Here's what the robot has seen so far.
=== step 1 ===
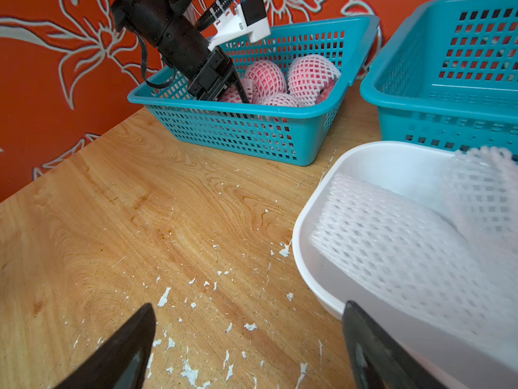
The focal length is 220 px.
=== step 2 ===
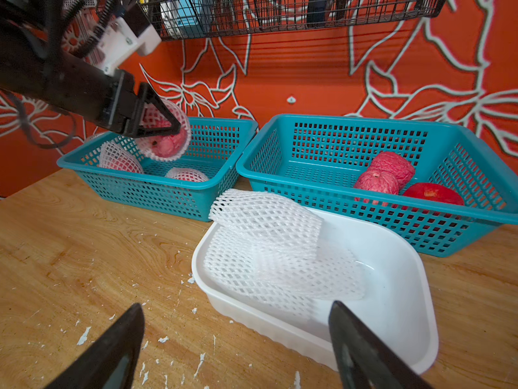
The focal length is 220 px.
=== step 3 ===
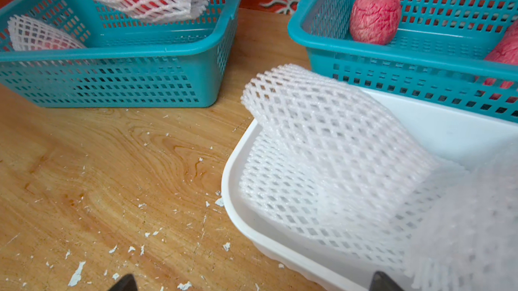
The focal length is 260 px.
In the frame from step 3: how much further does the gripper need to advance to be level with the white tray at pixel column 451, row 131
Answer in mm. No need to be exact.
around 137 mm
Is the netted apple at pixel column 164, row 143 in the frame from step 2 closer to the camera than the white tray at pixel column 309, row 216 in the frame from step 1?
no
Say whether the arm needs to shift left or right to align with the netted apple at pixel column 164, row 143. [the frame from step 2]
left
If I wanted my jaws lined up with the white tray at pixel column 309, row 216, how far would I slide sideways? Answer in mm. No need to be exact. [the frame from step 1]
right by 49 mm
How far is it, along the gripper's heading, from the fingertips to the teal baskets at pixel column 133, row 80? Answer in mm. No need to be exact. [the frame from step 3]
around 241 mm
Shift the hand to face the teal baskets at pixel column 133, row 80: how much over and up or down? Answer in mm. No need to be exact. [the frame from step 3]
left by 147 mm, up by 12 mm
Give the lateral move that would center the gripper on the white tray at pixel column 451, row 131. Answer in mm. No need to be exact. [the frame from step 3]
right by 166 mm
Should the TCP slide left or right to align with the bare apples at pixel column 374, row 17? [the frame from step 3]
right
